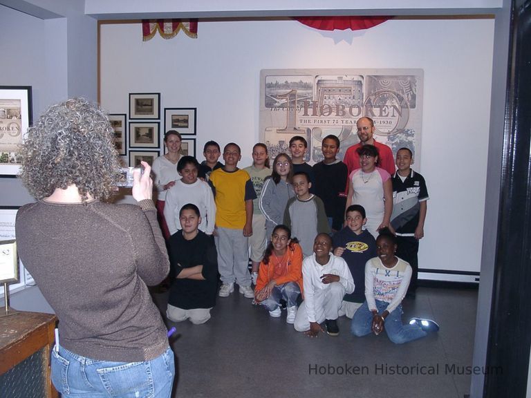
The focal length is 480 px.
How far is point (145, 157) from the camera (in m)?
5.71
